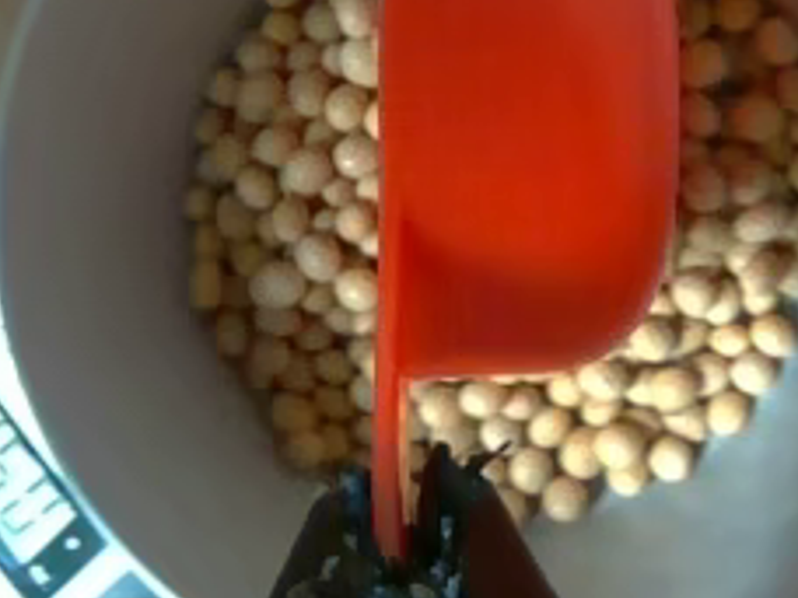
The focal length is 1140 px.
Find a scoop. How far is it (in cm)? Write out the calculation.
Pixel: (530, 54)
Opposite edges: (380, 192), (674, 197)
Apparent size = sqrt((674 - 380)^2 + (197 - 192)^2) = 294 px
Real size ≈ 2.9 cm
Depth = focal length * real size / apparent size = 1140 * 2.9 / 294 = 11.2 cm
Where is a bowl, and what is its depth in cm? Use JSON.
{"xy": [701, 564], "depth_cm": 13.9}
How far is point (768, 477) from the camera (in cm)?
14.5
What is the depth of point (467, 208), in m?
0.106
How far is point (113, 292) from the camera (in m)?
0.161
